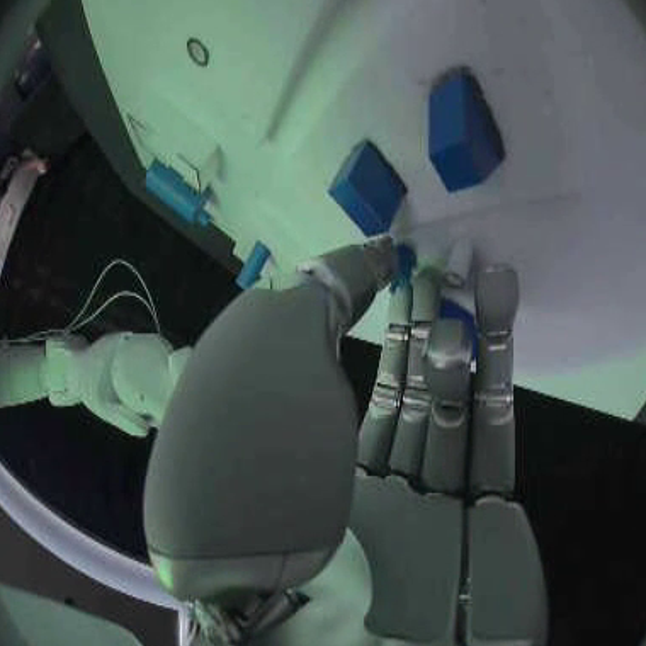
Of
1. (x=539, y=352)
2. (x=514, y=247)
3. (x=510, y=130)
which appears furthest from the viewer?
(x=539, y=352)

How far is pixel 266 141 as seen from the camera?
3.90 inches

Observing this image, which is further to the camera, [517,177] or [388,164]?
[388,164]

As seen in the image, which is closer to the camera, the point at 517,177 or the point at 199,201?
the point at 517,177

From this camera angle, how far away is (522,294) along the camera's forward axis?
0.077m

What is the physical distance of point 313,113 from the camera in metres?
0.073

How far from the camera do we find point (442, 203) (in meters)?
0.070

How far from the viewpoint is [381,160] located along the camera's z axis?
7.0 cm

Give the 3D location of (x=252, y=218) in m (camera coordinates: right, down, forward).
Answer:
(-0.062, -0.073, 0.189)

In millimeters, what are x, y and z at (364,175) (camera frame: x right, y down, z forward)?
(13, -38, 67)

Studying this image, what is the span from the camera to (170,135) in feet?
0.393

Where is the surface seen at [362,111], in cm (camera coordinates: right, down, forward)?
(1.2, -5.5, 6.2)

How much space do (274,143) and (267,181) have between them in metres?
0.033

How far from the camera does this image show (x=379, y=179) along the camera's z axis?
0.228ft

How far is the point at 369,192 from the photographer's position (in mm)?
68

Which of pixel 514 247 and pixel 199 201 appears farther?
pixel 199 201

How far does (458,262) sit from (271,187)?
11.1cm

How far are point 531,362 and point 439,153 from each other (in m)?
0.141

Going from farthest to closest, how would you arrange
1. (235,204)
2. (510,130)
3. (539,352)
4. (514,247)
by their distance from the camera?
1. (235,204)
2. (539,352)
3. (514,247)
4. (510,130)

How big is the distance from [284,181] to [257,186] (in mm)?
32

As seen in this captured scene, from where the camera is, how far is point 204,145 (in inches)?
4.71
